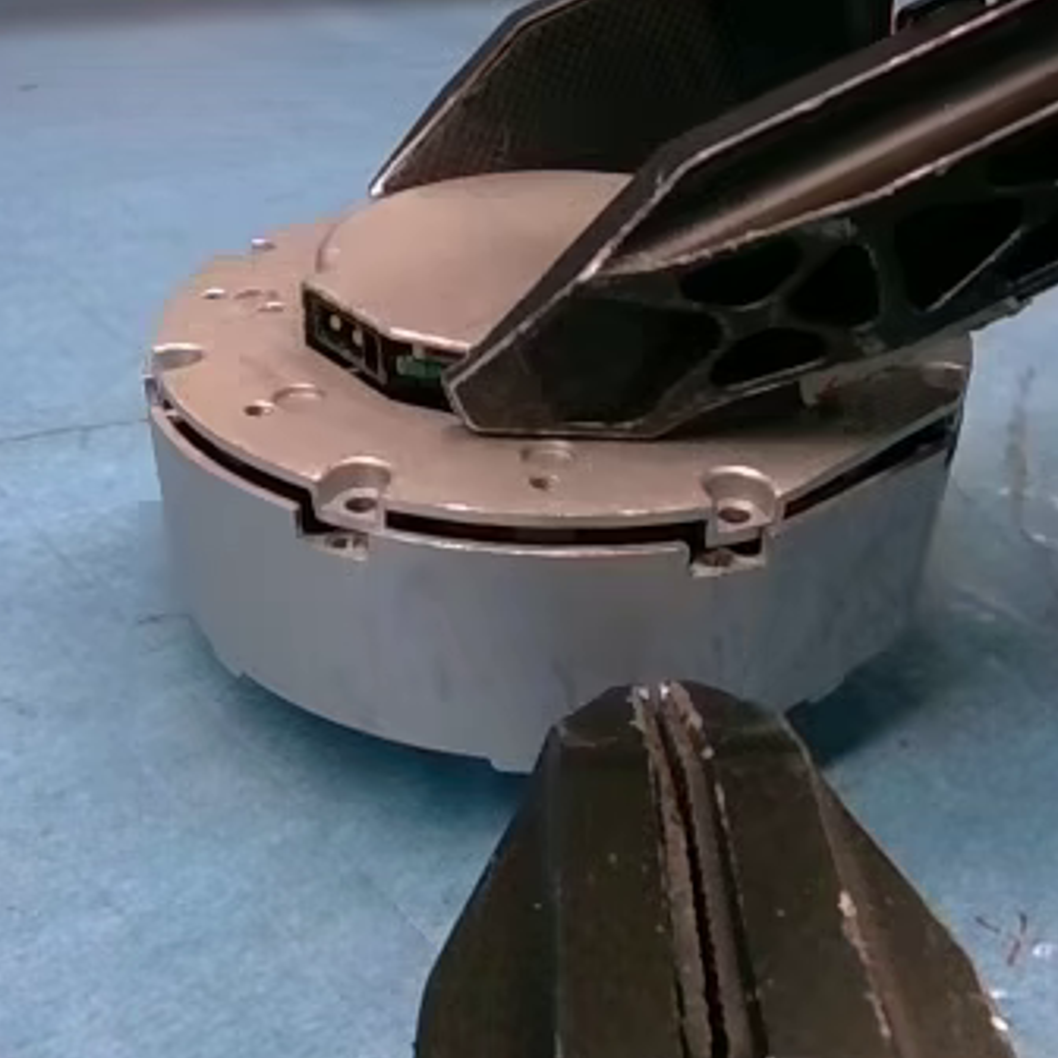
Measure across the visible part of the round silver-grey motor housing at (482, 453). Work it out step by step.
Physical span: about 8.9 cm
Endpoints: (146, 367), (920, 566)
Span in the image = sqrt((920 - 146)^2 + (566 - 367)^2) = 799 px
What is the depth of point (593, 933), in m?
0.067
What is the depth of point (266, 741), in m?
0.143
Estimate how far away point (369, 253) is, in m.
0.140
